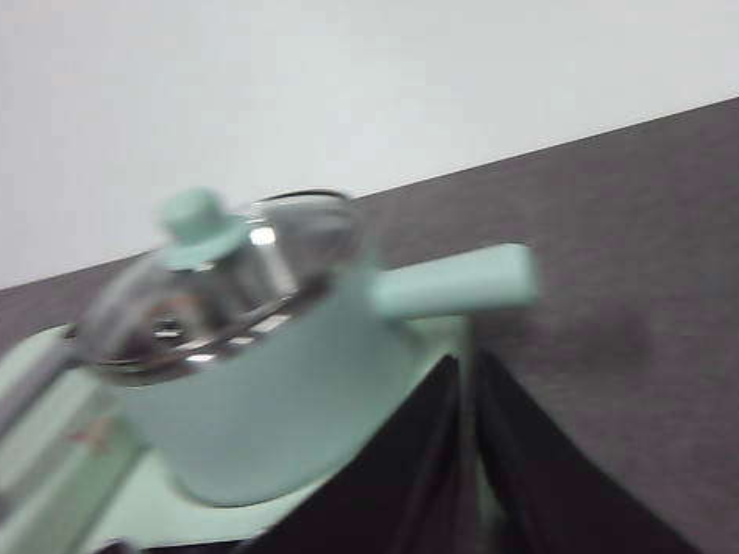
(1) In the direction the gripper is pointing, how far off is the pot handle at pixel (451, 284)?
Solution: Looks like 20.4 centimetres.
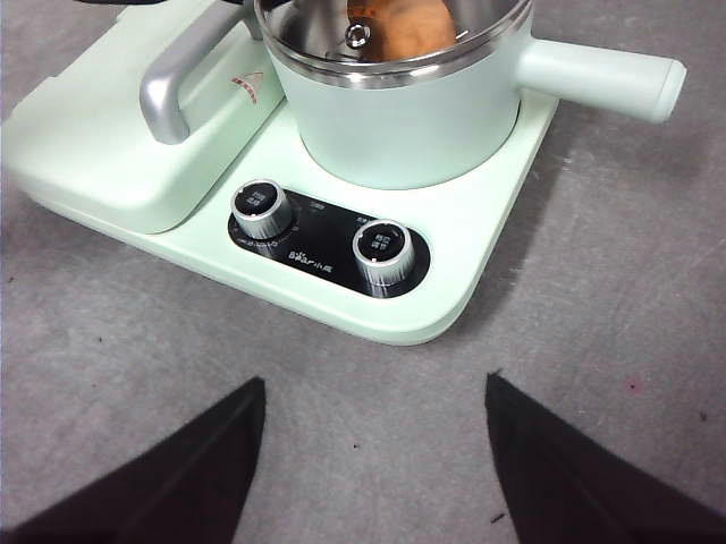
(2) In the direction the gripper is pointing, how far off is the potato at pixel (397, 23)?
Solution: Looks like 21.0 centimetres.
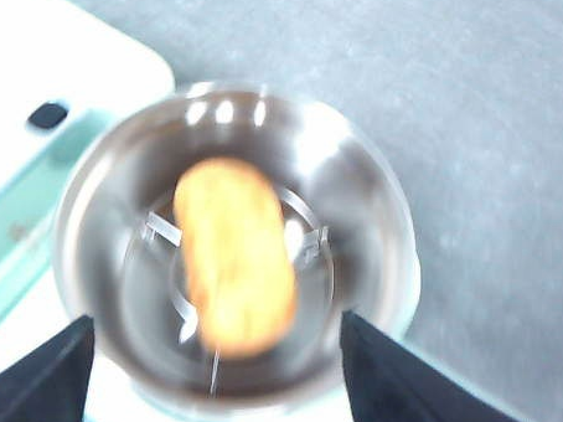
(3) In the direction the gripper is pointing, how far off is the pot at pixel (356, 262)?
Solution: Looks like 13.6 centimetres.
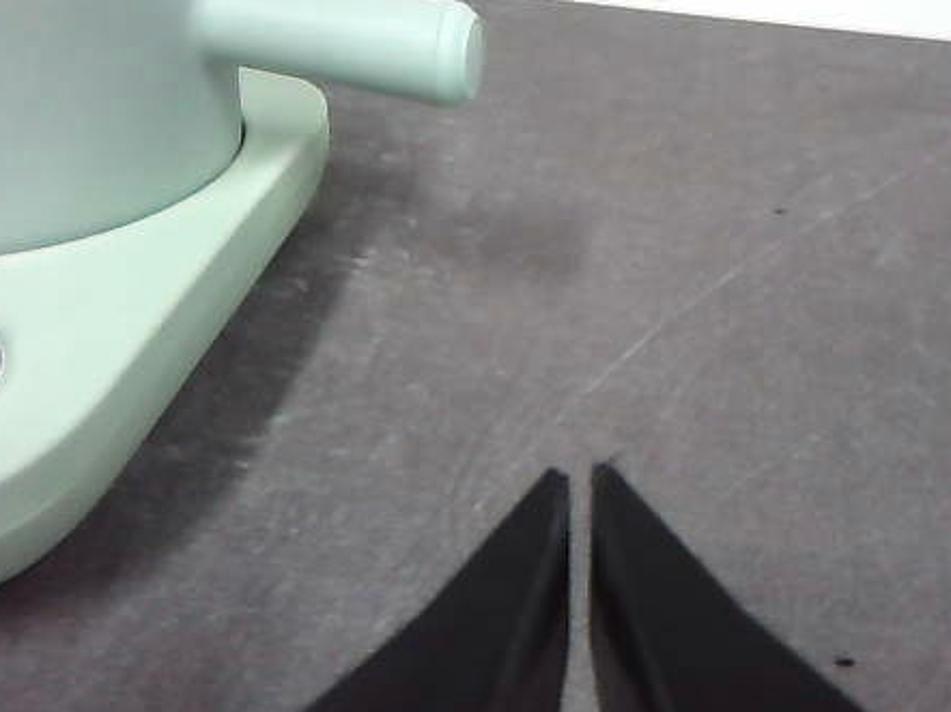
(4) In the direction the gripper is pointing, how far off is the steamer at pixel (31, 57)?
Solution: Looks like 15.4 centimetres.
